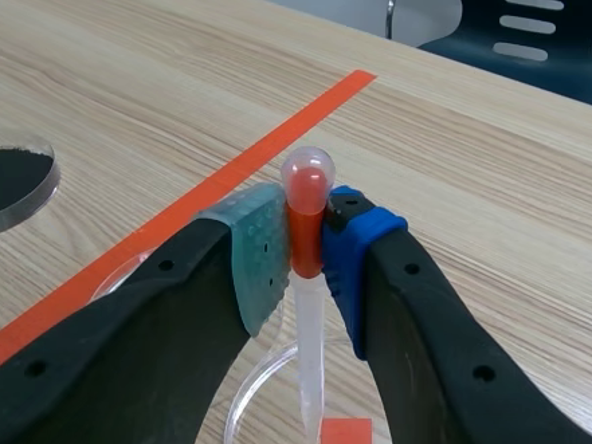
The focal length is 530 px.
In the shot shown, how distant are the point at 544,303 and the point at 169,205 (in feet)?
0.71

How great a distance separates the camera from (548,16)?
94.2cm

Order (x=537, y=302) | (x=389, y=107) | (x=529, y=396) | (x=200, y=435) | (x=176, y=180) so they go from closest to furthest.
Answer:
(x=529, y=396) < (x=200, y=435) < (x=537, y=302) < (x=176, y=180) < (x=389, y=107)

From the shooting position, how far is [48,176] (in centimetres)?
33.1

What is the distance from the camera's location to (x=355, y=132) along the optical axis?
36.5cm

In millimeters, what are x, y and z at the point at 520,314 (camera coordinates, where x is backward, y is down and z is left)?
(-254, 47, -112)

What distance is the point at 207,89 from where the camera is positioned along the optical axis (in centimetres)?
41.0

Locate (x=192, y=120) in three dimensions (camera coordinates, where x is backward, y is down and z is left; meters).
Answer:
(-0.380, -0.073, 0.073)

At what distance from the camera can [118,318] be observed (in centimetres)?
7.5

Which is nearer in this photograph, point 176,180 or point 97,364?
point 97,364

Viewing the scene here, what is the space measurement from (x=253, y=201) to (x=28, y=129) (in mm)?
322

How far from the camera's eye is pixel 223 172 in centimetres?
33.9

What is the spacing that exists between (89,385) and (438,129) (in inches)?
13.20

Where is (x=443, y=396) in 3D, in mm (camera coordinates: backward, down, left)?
(-62, 21, -18)

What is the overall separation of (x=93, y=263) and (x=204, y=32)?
0.27m

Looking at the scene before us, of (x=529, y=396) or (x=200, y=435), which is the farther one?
(x=200, y=435)

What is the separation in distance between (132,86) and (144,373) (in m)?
0.38

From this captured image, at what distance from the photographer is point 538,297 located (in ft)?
0.85

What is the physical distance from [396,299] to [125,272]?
0.743 feet

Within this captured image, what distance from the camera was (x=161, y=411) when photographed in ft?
0.27

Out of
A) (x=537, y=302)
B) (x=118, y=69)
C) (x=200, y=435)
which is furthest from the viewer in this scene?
(x=118, y=69)

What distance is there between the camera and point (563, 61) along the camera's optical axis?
98.8 centimetres

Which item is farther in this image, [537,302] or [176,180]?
[176,180]
